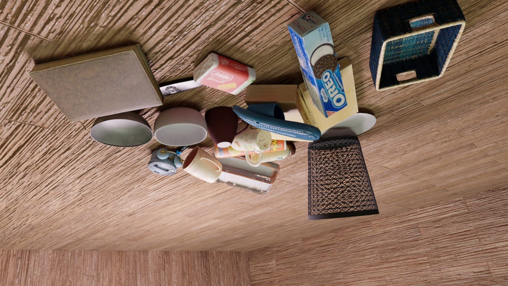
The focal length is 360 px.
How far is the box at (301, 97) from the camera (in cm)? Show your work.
Opposite edges: (245, 102), (353, 70)
Physical span across the view: about 28.3 cm
Span in pixels = sqrt((353 - 245)^2 + (102 - 70)^2) = 113 px
Distance = focal length * physical span / span in pixels = 360 * 28.3 / 113 = 90.2 cm
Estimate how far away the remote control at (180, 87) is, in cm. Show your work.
Opposite edges: (162, 94), (201, 84)
Physical span across the view: about 9.0 cm
Span in pixels = sqrt((201 - 162)^2 + (94 - 84)^2) = 40 px
Distance = focal length * physical span / span in pixels = 360 * 9.0 / 40 = 81.0 cm
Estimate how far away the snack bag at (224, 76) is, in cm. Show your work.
Opposite edges: (198, 65), (249, 84)
Physical span across the view: about 11.7 cm
Span in pixels = sqrt((249 - 198)^2 + (84 - 65)^2) = 54 px
Distance = focal length * physical span / span in pixels = 360 * 11.7 / 54 = 78.0 cm
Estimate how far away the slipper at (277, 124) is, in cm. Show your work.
Opposite edges: (234, 105), (321, 134)
Physical span across the view: about 20.9 cm
Span in pixels = sqrt((321 - 234)^2 + (134 - 105)^2) = 92 px
Distance = focal length * physical span / span in pixels = 360 * 20.9 / 92 = 81.8 cm
